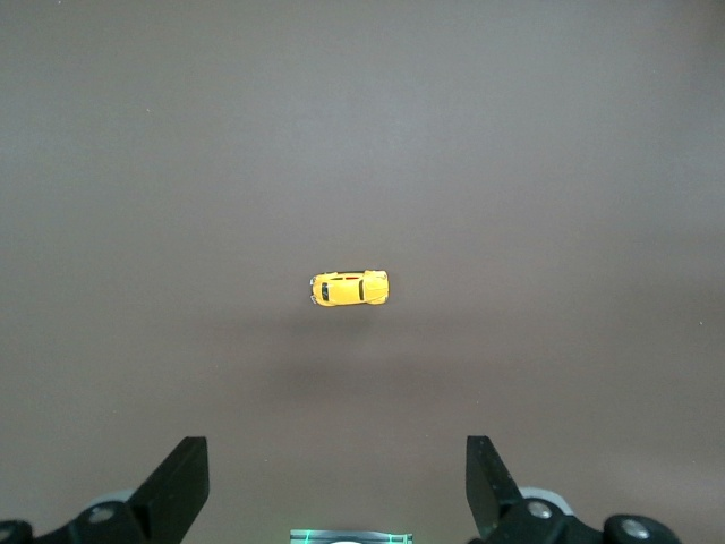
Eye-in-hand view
### The yellow beetle car at (333, 288) is how far from the camera?
0.596 m

### In the real world, how long is the yellow beetle car at (333, 288)?
0.105 m

### Teleop here, how wide is the yellow beetle car at (333, 288) so I can set the jaws?
0.044 m

